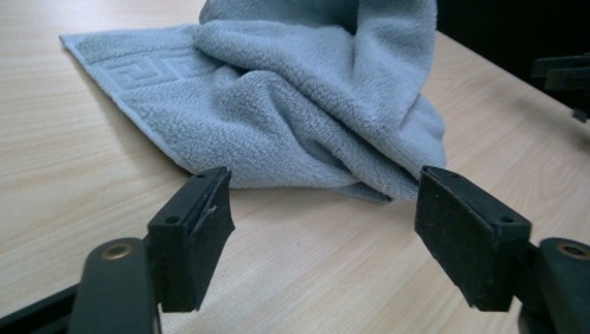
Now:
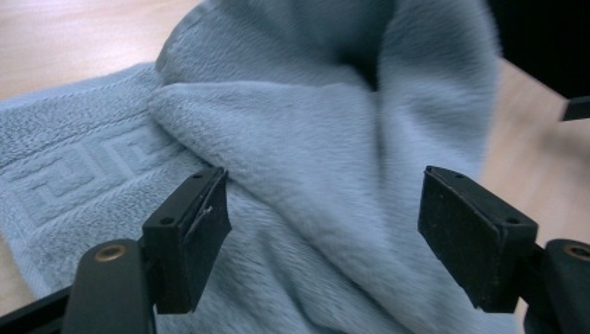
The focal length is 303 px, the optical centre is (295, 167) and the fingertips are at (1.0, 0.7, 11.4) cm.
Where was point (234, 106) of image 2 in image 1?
[254, 33]
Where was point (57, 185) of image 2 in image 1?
[135, 74]
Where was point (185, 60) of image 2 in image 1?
[222, 6]
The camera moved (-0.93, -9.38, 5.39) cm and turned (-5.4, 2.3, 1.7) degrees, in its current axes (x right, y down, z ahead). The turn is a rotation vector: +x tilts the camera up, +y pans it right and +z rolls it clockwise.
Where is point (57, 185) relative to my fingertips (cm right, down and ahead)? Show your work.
Match in image 1: (135, 74)
Lens distortion: small
Corrected for the turn = (135, 74) rotated by (5.4, -2.3, -1.7) degrees = (110, 44)
Parallax in y = 44 - 185 = -141 px
Pixels from centre = 44 - 167 = -123 px
Depth = (focal length * move down - pixels from centre * move ahead) / parallax = (303 * (-9.38) - (-123) * 5.39) / (-141) = (-2842.14 - (-662.97)) / (-141) = -2179.17 / (-141) = 15.5 cm
Right of the camera = (x - centre x) * depth / focal length = (57 - 295) * 15.5 / 303 = -12.2 cm
Down from the camera = (y - centre y) * depth / focal length = (185 - 167) * 15.5 / 303 = 0.9 cm
Offset = (right, down, depth) - fingertips = (-12.2, 0.9, 15.5) - (1.0, 0.7, 11.4) = (-13.2, 0.2, 4.1) cm
Is that point where the fingertips would close? no
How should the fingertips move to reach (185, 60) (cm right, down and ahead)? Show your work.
Match in image 1: (222, 6)
Lens distortion: small
Corrected for the turn = (222, 6) rotated by (5.4, -2.3, -1.7) degrees = (199, -32)
Parallax in y = -32 - 60 = -92 px
Pixels from centre = -32 - 167 = -199 px
Depth = (focal length * move down - pixels from centre * move ahead) / parallax = (303 * (-9.38) - (-199) * 5.39) / (-92) = (-2842.14 - (-1072.61)) / (-92) = -1769.53 / (-92) = 19.2 cm
Right of the camera = (x - centre x) * depth / focal length = (185 - 295) * 19.2 / 303 = -7.0 cm
Down from the camera = (y - centre y) * depth / focal length = (60 - 167) * 19.2 / 303 = -6.8 cm
Offset = (right, down, depth) - fingertips = (-7.0, -6.8, 19.2) - (1.0, 0.7, 11.4) = (-8.0, -7.5, 7.8) cm
Is that point where the fingertips would close? no
